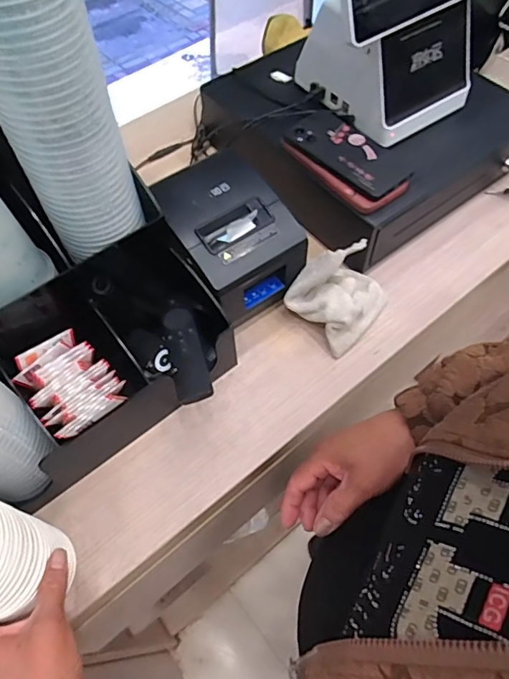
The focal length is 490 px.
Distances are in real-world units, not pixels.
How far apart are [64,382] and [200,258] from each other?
0.616 feet

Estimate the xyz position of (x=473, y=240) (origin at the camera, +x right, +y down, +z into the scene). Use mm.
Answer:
(306, -138, 683)

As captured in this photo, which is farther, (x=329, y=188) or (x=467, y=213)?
(x=467, y=213)

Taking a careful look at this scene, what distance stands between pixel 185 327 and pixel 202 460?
5.81 inches

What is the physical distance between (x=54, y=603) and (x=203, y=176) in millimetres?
447

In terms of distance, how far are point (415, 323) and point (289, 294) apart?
0.542 feet

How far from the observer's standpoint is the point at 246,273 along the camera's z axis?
536 mm

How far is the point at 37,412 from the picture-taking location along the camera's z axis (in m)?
0.46

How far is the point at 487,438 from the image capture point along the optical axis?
25.8 centimetres

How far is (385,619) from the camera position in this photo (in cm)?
23.9

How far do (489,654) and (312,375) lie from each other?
1.353 feet

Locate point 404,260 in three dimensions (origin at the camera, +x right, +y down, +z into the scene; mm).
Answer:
(206, -107, 669)

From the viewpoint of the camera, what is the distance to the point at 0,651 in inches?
14.41

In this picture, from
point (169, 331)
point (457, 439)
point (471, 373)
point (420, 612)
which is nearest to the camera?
point (420, 612)

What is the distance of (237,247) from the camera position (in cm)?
53.7

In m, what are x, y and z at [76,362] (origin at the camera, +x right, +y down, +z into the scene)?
(-0.170, 0.022, 0.465)

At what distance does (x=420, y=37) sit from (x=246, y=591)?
1.26 metres

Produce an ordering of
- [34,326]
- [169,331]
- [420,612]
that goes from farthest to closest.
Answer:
[169,331] > [34,326] > [420,612]

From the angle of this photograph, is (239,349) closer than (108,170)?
No

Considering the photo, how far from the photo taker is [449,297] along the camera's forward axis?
639 millimetres

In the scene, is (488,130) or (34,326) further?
(488,130)

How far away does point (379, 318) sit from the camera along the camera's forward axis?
624mm

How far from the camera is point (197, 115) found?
82.8 cm
